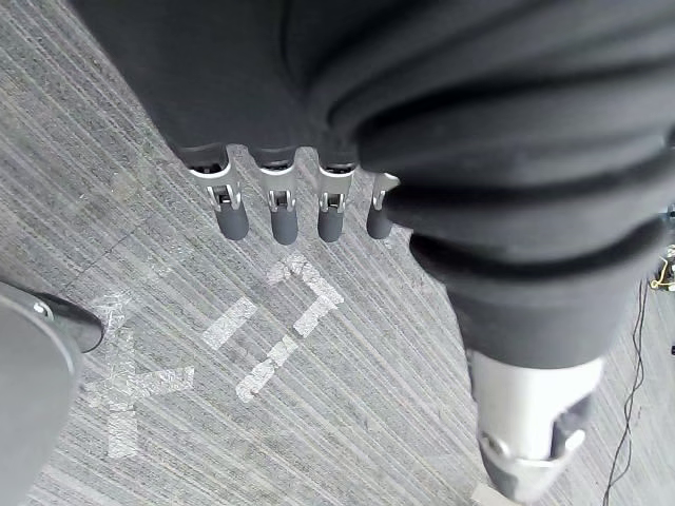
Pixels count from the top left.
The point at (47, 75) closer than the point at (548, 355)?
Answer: Nope.
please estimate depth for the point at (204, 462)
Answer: 57.6 centimeters.
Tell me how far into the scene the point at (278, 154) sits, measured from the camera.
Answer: 13.8 centimeters.
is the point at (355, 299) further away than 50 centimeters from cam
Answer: Yep.
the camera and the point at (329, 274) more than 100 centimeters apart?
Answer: Nope.
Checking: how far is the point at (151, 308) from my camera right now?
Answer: 53.6 centimeters.
